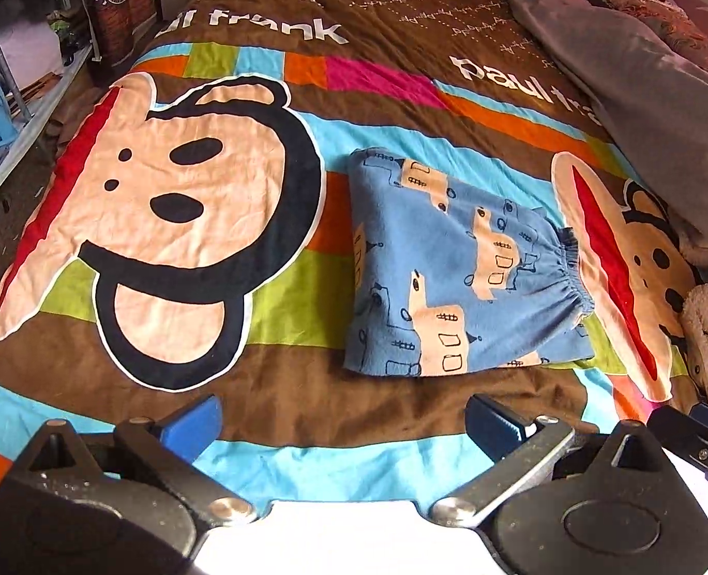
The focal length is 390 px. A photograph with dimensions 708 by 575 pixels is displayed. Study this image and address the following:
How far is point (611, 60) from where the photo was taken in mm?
526

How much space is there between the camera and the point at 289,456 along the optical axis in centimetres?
21.2

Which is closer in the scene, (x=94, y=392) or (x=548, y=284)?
(x=94, y=392)

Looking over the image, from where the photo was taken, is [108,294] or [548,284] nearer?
[108,294]

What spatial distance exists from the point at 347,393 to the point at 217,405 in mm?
125

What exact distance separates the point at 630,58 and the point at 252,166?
71.9 centimetres

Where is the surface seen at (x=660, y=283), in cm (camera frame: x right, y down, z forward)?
(40.9, -1.1, 39.1)

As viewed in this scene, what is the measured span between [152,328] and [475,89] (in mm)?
508

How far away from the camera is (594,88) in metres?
0.544

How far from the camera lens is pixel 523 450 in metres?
0.076

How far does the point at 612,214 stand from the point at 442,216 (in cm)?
30.8

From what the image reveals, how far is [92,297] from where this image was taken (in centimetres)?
22.7

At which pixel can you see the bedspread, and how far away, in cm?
(288, 375), 24.1 cm

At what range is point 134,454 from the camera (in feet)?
0.229

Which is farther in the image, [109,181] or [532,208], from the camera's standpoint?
[532,208]

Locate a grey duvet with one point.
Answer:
(676, 117)

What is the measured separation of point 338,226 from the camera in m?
0.313

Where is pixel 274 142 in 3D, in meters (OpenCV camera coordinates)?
(-0.074, -0.137, 0.339)

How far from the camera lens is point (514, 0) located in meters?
0.717
